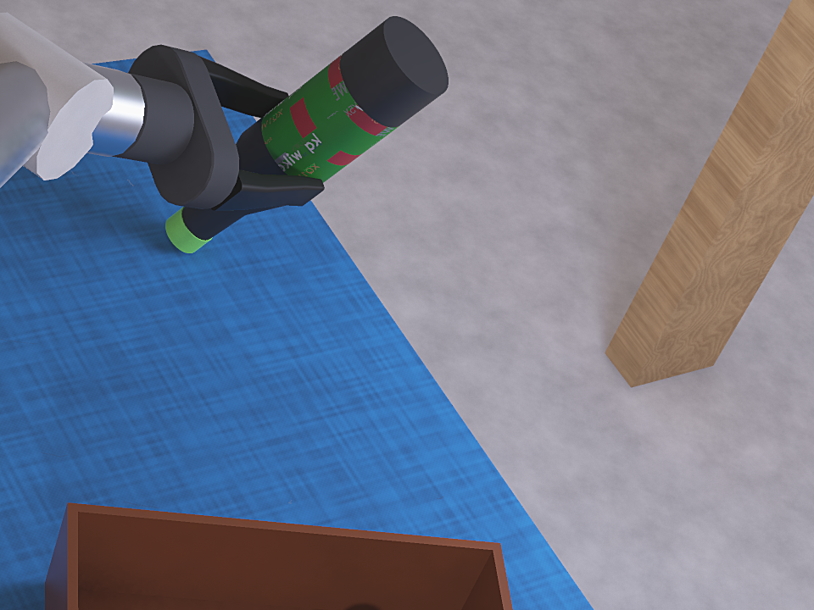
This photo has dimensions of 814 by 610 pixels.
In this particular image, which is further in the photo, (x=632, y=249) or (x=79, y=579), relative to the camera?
(x=632, y=249)

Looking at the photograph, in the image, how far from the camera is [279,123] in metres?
1.31

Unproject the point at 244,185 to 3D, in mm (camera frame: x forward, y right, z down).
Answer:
(1246, -102, -75)

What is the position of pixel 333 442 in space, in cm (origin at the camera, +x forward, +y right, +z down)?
(131.3, -4.8, 9.1)

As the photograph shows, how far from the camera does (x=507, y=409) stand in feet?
7.90

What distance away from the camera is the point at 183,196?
123.1 cm

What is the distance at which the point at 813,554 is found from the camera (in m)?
2.39

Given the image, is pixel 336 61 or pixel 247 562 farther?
pixel 336 61

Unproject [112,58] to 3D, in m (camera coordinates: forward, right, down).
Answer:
(2.656, -0.394, -0.330)

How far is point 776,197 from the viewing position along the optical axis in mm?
2325

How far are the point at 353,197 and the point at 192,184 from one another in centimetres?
137.6

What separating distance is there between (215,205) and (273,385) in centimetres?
14.9

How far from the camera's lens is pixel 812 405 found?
2581 millimetres

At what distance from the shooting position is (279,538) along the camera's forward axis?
1155mm

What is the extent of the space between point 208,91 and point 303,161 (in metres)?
0.09

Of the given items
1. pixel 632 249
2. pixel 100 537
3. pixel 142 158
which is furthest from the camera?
pixel 632 249

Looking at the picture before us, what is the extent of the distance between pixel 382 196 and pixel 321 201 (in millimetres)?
90

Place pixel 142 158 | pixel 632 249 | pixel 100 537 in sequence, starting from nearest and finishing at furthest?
1. pixel 100 537
2. pixel 142 158
3. pixel 632 249

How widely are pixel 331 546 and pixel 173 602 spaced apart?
102 mm

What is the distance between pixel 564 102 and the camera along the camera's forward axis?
9.482ft

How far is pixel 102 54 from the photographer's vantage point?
265.5 centimetres

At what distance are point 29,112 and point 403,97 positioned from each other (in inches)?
10.87

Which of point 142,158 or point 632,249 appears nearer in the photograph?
point 142,158
